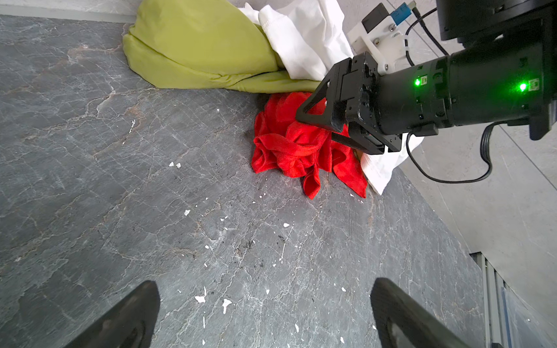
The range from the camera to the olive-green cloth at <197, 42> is 25 cm.
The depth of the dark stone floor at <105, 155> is 20 cm.
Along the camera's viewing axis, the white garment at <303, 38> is 32 cm out.
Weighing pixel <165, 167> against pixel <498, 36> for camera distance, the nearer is pixel <498, 36>.
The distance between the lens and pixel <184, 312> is 18 cm.
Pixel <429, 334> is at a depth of 7 cm.
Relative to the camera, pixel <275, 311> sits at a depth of 22 cm.
